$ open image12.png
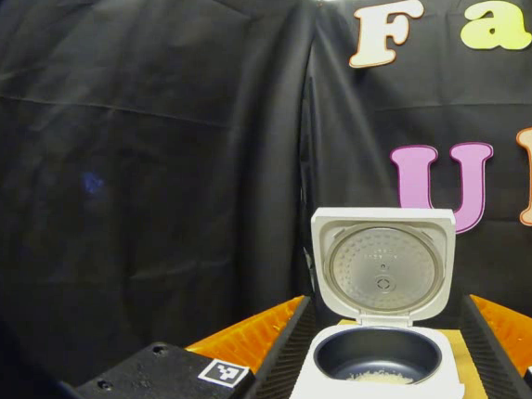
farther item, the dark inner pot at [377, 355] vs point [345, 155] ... point [345, 155]
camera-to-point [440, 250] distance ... 38 centimetres
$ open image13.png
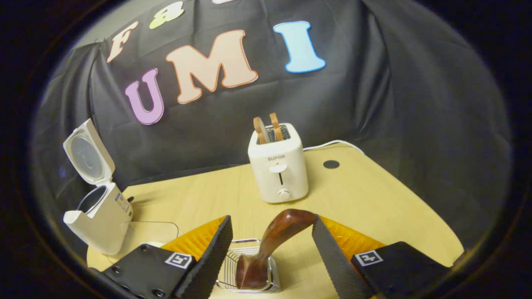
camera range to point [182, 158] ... 78 centimetres
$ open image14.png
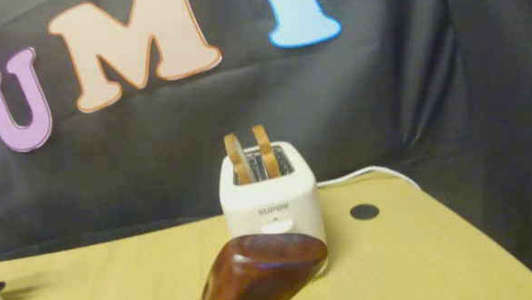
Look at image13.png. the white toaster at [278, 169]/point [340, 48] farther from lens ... point [340, 48]
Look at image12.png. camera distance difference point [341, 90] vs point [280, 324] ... 78 centimetres
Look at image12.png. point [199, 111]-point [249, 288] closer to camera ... point [199, 111]
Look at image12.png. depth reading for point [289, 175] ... 92 centimetres
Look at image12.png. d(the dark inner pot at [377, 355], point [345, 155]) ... 68 centimetres
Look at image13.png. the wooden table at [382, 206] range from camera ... 30 centimetres
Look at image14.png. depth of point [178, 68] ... 68 centimetres
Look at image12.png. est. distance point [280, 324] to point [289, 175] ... 80 centimetres
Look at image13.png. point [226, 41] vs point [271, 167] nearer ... point [271, 167]
